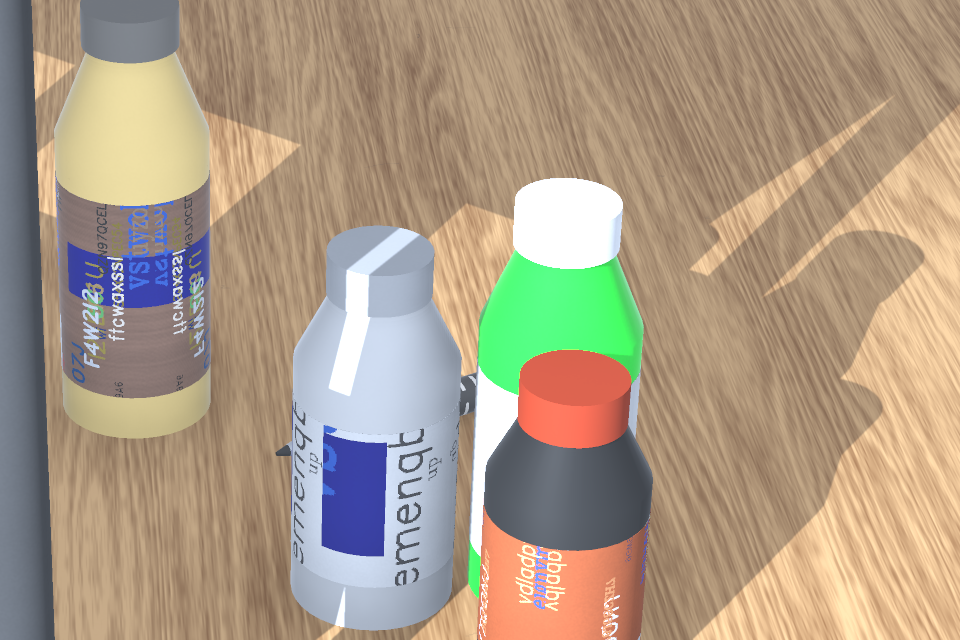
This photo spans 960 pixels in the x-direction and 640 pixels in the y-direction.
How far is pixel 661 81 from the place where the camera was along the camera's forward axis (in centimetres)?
119.3

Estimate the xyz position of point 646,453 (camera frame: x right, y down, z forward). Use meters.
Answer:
(0.053, 0.043, 0.943)

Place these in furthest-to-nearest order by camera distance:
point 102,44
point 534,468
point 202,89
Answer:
point 202,89
point 102,44
point 534,468

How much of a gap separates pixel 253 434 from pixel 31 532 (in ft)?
0.96

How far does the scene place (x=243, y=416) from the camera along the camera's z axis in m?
0.95

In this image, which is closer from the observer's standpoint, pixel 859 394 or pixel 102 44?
pixel 102 44

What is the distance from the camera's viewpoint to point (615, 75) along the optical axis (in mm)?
1197

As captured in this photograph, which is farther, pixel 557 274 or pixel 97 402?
pixel 97 402

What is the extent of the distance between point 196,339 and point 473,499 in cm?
12.5

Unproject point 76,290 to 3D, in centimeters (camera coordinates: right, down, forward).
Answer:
(-12.6, -0.9, 91.9)

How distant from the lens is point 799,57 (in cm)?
122.0

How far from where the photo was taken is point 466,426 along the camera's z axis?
953mm

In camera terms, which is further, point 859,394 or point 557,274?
point 859,394

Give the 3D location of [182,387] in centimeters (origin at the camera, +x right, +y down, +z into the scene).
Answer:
(-9.5, 2.1, 93.6)

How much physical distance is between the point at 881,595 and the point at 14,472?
1.075 ft

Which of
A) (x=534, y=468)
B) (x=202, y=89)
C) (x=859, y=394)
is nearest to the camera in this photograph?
(x=534, y=468)

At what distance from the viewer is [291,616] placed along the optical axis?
2.808ft

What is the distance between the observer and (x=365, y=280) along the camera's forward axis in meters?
0.81

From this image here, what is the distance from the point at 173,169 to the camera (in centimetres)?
89.7

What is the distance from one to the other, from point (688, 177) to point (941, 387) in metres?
0.17

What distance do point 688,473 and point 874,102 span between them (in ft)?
0.98

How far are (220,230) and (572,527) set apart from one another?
0.32m

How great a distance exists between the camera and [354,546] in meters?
0.84
